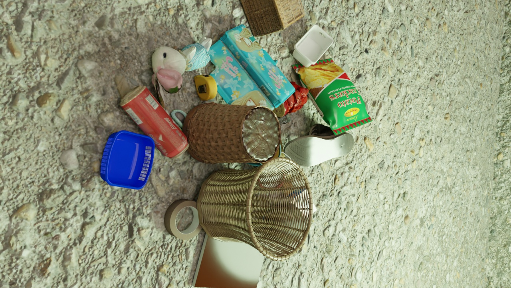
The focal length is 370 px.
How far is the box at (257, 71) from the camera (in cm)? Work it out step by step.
Opposite edges: (222, 36), (283, 102)
Actual span across the view ≈ 23.1 cm
Span in pixels = √((283 - 222)² + (102 - 36)²) = 90 px
Depth = focal length · actual span / span in pixels = 370 · 23.1 / 90 = 95.0 cm
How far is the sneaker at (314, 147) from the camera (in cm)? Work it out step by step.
Opposite edges: (287, 156), (351, 134)
Actual span across the view ≈ 20.4 cm
Span in pixels = √((351 - 287)² + (156 - 134)²) = 68 px
Depth = focal length · actual span / span in pixels = 370 · 20.4 / 68 = 111.0 cm
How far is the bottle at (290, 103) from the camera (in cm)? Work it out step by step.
Opposite edges: (299, 85), (279, 117)
Actual span across the view ≈ 10.8 cm
Span in pixels = √((299 - 279)² + (117 - 85)²) = 38 px
Depth = focal length · actual span / span in pixels = 370 · 10.8 / 38 = 105.2 cm
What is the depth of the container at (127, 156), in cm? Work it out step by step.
Opposite edges: (133, 132), (120, 187)
Actual span across the view ≈ 11.9 cm
Span in pixels = √((133 - 120)² + (187 - 132)²) = 57 px
Depth = focal length · actual span / span in pixels = 370 · 11.9 / 57 = 77.2 cm
